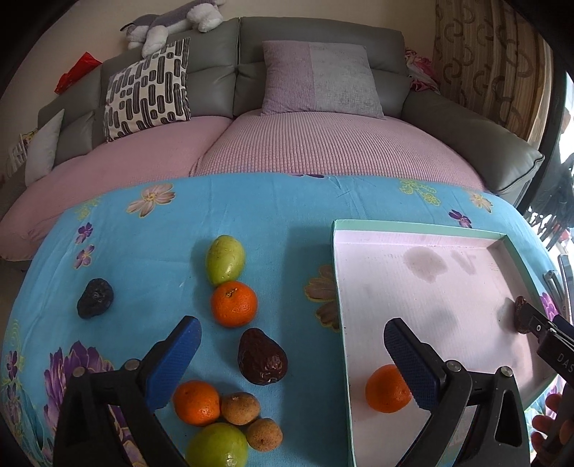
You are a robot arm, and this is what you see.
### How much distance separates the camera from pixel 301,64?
20.4 inches

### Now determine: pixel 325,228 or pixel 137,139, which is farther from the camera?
Pixel 137,139

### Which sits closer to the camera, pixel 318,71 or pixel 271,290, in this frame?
Pixel 271,290

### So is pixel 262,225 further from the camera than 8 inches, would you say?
Yes

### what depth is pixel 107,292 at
6.6 inches

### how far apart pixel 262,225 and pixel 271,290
3.4 inches

